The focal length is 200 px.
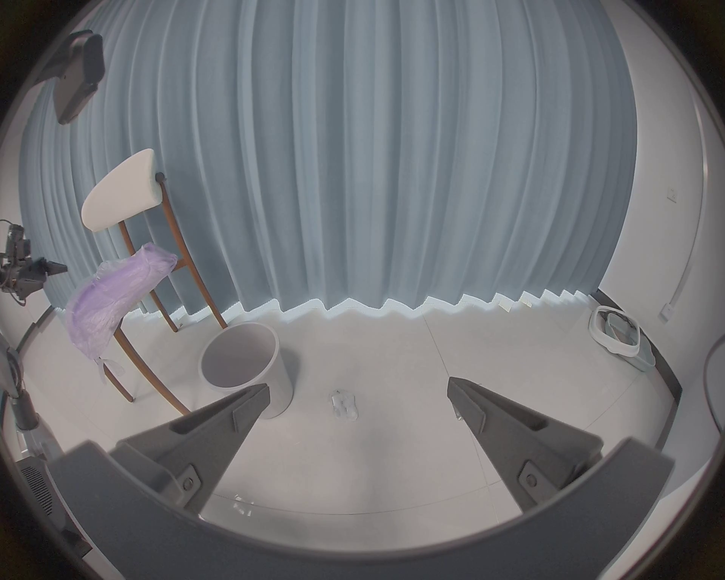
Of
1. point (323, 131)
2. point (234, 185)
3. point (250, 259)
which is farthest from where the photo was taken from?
point (250, 259)

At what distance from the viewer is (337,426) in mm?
501

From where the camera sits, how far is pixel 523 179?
55.8 centimetres

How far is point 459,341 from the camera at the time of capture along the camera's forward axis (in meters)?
0.741

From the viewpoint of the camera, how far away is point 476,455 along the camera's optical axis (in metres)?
0.391

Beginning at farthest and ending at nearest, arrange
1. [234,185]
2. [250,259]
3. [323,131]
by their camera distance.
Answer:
[250,259] > [234,185] > [323,131]

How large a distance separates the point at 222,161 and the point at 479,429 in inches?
35.14

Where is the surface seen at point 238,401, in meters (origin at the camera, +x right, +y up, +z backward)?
(-0.052, -0.047, -0.067)

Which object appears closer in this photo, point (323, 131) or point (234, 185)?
point (323, 131)

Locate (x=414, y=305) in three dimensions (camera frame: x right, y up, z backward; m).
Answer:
(0.243, -0.063, -0.879)

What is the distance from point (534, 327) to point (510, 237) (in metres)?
0.464

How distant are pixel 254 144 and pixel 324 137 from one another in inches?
8.87

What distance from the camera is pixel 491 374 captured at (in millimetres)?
601

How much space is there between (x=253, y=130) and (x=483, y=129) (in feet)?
2.507

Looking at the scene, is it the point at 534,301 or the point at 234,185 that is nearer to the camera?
the point at 234,185

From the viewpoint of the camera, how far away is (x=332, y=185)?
0.618 meters

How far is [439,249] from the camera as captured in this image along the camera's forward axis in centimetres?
78.0

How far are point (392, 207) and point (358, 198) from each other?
0.423 feet

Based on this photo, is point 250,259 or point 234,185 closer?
point 234,185

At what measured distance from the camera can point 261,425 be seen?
0.487m

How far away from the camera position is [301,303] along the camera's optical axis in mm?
921

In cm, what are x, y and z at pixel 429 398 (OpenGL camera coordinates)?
(21.7, -34.5, -55.9)

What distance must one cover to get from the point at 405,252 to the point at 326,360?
0.525 m
